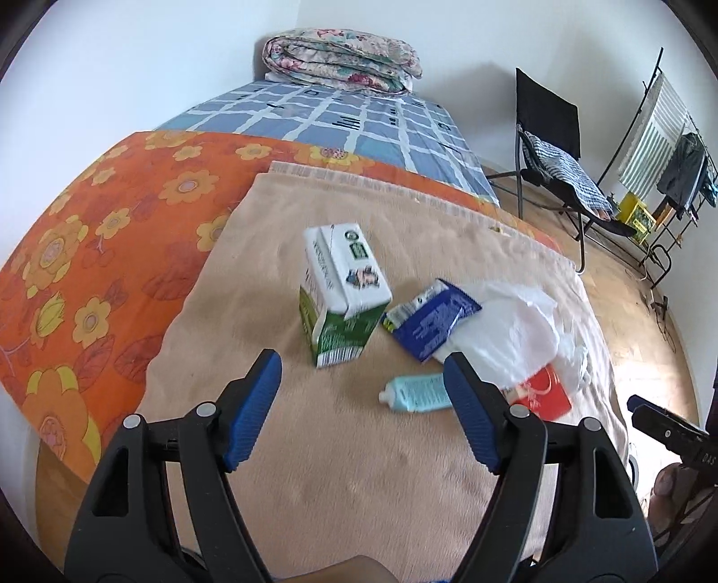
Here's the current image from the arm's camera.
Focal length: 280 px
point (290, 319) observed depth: 25.7 cm
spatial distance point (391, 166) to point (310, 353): 44.2 cm
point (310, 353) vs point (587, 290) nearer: point (310, 353)
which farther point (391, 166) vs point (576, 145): point (576, 145)
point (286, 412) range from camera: 20.2 cm
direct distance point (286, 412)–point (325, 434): 3.7 cm
